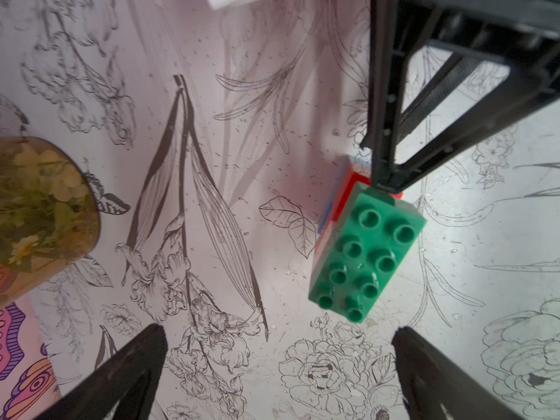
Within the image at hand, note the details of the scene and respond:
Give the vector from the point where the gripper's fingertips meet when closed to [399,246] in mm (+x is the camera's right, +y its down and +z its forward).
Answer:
(54, -33, 11)

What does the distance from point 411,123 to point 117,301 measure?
377mm

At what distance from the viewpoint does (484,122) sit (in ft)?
0.28

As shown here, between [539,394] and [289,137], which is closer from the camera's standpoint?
[289,137]

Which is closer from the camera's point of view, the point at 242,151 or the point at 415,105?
the point at 415,105

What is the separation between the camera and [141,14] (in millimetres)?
193

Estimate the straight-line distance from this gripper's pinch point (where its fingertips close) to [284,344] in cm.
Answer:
20.3

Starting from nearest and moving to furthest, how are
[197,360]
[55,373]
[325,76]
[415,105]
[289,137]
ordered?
[415,105] → [325,76] → [289,137] → [197,360] → [55,373]

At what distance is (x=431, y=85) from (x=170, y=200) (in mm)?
235

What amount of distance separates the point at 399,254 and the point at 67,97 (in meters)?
0.32

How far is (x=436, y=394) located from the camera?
73 millimetres

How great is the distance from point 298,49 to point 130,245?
0.26 meters

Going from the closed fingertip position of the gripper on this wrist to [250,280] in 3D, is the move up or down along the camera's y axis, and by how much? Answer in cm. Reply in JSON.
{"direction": "down", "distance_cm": 2.2}

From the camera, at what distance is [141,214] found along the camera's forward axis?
0.26 metres

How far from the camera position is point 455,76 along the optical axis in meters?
0.12

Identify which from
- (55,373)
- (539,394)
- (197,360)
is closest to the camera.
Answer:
(539,394)

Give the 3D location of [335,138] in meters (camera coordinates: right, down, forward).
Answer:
(0.045, -0.055, 0.191)

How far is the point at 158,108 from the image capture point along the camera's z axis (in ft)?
0.71

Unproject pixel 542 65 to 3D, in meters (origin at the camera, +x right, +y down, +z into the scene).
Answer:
(0.076, -0.039, 0.067)

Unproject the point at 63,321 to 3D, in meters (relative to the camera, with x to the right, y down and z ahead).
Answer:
(-0.324, 0.157, 0.357)

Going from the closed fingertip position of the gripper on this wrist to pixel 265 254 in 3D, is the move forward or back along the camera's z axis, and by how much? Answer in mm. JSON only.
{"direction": "forward", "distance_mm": 145}

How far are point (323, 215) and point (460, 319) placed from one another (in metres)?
0.16

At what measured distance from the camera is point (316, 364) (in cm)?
27.4

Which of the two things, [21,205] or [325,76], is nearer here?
[325,76]

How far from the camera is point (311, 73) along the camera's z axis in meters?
0.18

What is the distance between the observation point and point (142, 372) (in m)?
0.08

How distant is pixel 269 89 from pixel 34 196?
0.24 m
